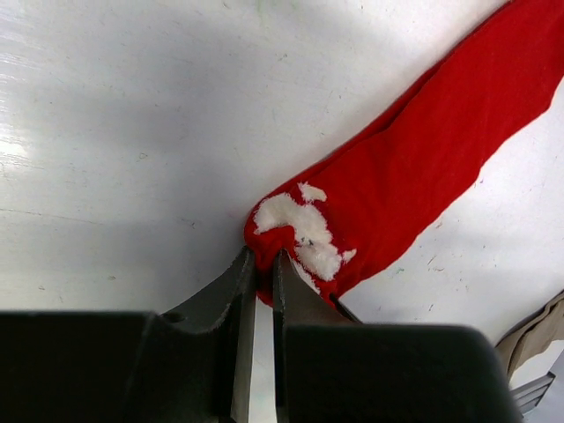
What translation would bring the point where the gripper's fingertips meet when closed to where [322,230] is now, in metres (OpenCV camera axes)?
(0.025, -0.010, 0.009)

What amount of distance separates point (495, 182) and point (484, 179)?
16 millimetres

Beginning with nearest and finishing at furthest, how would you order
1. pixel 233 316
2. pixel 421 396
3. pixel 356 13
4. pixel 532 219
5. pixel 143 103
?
1. pixel 421 396
2. pixel 233 316
3. pixel 143 103
4. pixel 356 13
5. pixel 532 219

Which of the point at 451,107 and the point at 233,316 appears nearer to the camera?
the point at 233,316

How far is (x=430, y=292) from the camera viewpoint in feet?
0.840

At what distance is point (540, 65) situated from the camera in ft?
0.635

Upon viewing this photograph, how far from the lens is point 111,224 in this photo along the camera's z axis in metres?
0.122

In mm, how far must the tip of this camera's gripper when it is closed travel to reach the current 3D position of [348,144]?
62

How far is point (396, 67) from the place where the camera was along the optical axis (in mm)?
153

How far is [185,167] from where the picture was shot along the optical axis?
0.126 metres

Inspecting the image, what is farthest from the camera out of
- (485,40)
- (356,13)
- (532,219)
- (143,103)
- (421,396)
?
(532,219)

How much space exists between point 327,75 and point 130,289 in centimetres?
11.6

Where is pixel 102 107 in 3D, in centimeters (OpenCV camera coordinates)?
(-5.5, -3.3, 10.5)

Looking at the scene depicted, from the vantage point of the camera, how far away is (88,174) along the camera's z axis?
0.366ft

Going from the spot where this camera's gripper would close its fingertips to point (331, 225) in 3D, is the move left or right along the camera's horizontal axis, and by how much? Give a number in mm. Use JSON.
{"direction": "right", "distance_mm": 30}

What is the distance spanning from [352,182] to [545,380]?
66.9 cm

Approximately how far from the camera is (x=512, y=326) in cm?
38.0

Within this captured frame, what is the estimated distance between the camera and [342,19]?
13.1 cm

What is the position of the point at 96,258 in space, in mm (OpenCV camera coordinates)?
(-67, 16, 124)

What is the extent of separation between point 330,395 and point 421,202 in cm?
17.6

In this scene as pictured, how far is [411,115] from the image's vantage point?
6.40 inches

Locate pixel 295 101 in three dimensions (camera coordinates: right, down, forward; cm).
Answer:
(0.6, -4.4, 13.7)

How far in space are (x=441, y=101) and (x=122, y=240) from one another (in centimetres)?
15.6

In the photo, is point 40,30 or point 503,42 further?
point 503,42

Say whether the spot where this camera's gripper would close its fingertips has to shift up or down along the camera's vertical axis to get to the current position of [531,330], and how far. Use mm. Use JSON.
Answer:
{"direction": "down", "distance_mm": 113}

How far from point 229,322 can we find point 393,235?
0.137 meters

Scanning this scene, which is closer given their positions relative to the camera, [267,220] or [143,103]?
[143,103]
